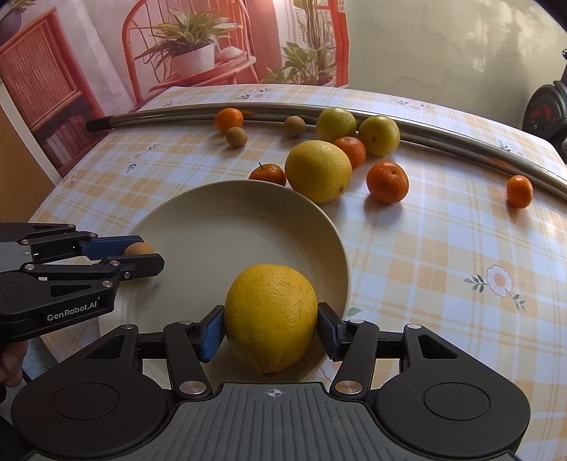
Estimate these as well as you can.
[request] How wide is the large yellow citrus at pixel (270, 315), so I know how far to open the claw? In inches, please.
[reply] around 1.7 inches
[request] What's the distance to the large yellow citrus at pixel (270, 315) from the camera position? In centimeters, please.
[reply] around 11.1 centimeters
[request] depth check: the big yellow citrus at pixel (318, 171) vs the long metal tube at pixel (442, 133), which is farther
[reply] the long metal tube
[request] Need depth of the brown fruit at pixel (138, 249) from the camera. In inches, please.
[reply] around 7.7 inches
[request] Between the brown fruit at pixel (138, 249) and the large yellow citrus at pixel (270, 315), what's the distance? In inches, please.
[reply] around 5.5 inches
